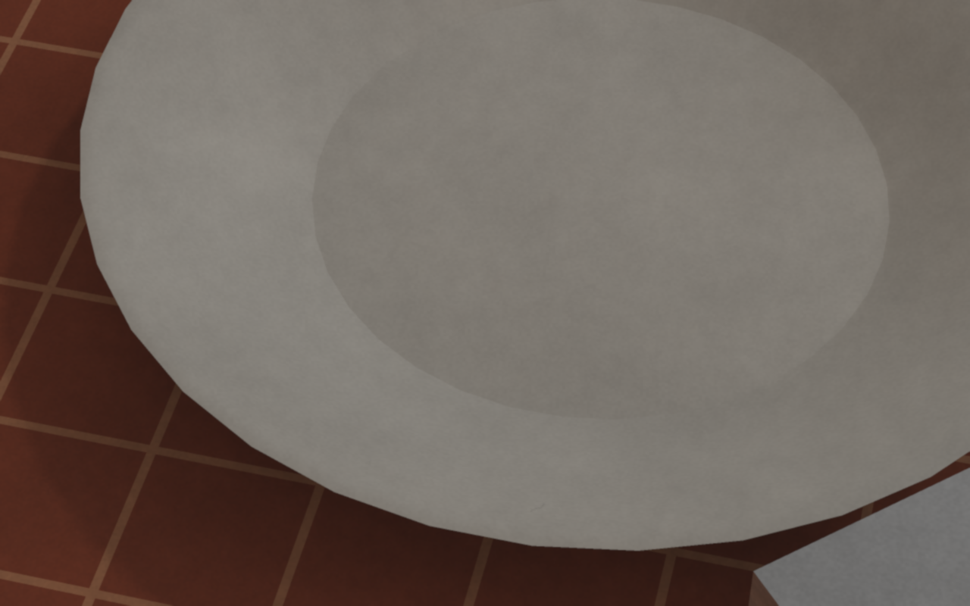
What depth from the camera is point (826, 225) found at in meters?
0.46

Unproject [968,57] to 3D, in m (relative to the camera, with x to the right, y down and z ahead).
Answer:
(0.098, -0.050, 0.475)

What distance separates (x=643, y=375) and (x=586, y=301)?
0.02 meters

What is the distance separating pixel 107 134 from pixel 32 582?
0.296 feet

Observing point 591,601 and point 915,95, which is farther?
point 915,95

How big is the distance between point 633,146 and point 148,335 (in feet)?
0.37

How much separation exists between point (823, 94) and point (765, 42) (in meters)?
0.02

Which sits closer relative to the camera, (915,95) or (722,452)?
(722,452)

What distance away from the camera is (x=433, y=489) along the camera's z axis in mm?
398

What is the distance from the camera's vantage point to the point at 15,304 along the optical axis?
0.45 metres

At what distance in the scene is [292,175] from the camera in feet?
1.53

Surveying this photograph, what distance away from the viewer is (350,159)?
47.2 cm

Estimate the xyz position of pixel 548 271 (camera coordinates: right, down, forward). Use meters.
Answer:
(0.012, -0.006, 0.452)

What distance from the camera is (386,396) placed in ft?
1.40

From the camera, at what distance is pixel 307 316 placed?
441mm

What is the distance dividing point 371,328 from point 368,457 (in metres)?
0.04

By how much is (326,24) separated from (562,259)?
0.08 meters

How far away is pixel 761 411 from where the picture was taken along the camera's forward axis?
42.6 centimetres

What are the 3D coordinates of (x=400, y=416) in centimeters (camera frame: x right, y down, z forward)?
(-1.5, 2.0, 42.2)

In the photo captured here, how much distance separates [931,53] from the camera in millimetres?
479
